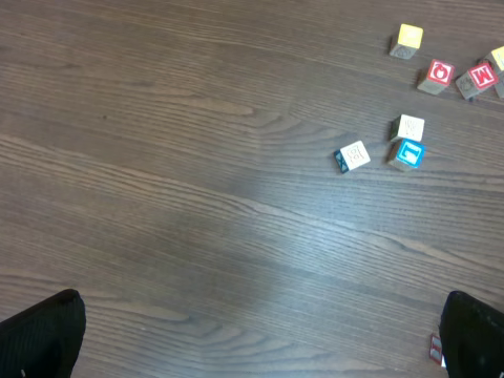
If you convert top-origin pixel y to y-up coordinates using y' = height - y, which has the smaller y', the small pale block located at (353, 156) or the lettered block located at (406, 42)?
the small pale block
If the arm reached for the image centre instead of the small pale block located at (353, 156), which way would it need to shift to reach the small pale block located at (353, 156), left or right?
right
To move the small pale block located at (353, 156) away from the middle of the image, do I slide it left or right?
right
